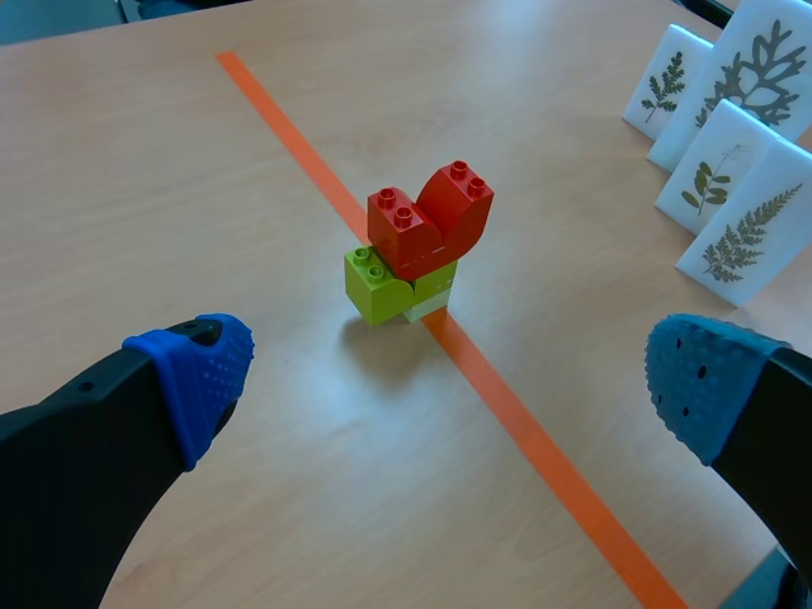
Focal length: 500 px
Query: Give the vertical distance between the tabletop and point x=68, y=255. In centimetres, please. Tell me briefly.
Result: Its height is 0.0cm.
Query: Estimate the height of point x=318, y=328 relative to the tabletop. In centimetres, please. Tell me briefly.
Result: It's 0.0cm up.
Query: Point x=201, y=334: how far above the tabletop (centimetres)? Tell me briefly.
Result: It's 19.6cm up.
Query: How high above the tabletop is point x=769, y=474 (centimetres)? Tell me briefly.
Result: It's 20.1cm up.
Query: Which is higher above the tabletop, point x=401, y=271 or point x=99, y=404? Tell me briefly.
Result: Point x=99, y=404 is higher.
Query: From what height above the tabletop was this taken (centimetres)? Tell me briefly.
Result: The camera is at 27.9cm.
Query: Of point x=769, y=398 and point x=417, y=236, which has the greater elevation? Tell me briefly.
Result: It's point x=769, y=398.
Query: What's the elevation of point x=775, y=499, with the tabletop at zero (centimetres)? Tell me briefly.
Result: It's 19.9cm up.
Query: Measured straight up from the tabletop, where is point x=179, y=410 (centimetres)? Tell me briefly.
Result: It's 19.4cm up.
